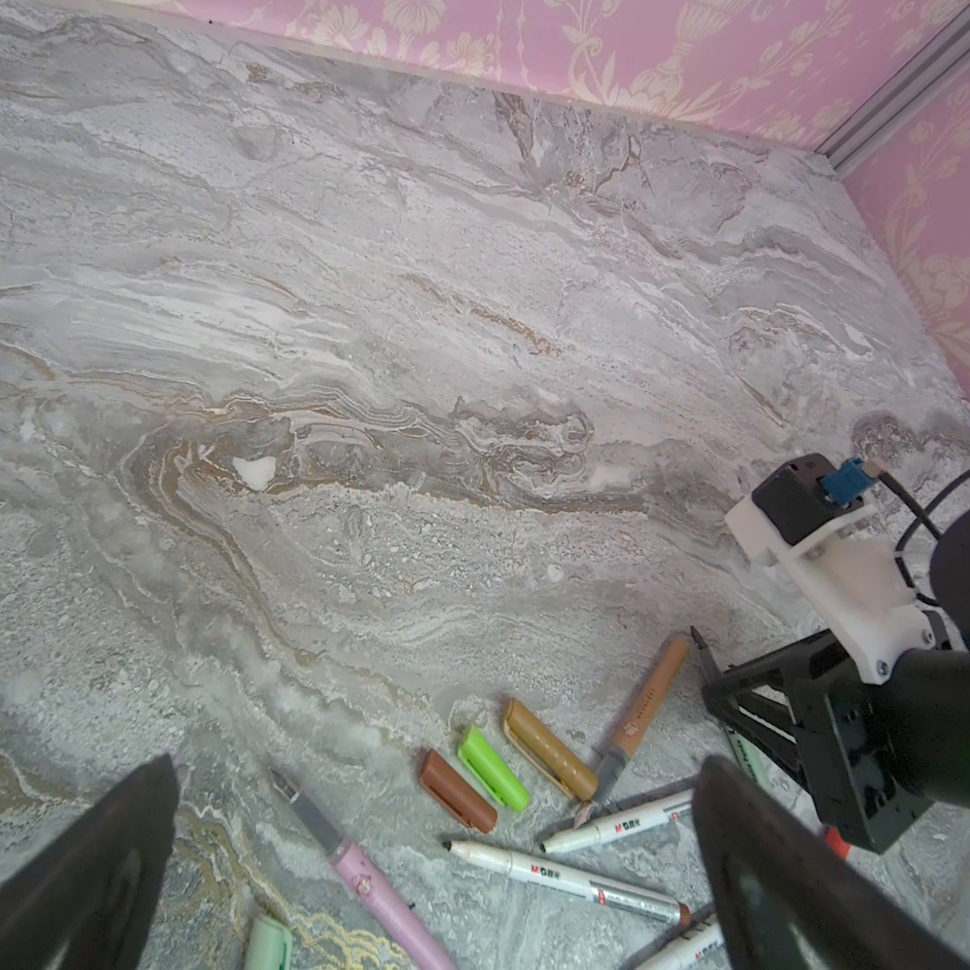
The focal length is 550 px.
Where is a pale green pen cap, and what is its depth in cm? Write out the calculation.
Position in the image: (475, 752)
Edge pixels: (465, 738), (522, 811)
Size in the image = sqrt((522 - 465)^2 + (811 - 738)^2) = 93 px
True size: about 4.2 cm
Distance from the camera = focal length * true size / size in the image = 550 * 4.2 / 93 = 24.8 cm
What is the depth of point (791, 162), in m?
0.64
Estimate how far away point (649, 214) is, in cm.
49.1
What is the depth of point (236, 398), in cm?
29.2
